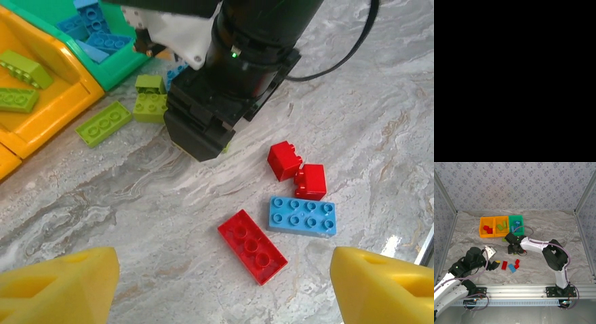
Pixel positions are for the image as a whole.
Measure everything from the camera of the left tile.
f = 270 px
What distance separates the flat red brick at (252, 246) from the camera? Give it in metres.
0.248 m.
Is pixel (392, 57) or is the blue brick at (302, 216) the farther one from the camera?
Pixel (392, 57) is more distant.
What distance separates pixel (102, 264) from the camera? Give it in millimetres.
Looks like 83 mm.
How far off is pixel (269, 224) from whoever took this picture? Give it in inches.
That's 10.1 in.
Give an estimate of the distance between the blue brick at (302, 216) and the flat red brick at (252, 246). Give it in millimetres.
I'd say 57 mm.
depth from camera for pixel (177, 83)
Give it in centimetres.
That's 20.4 cm.
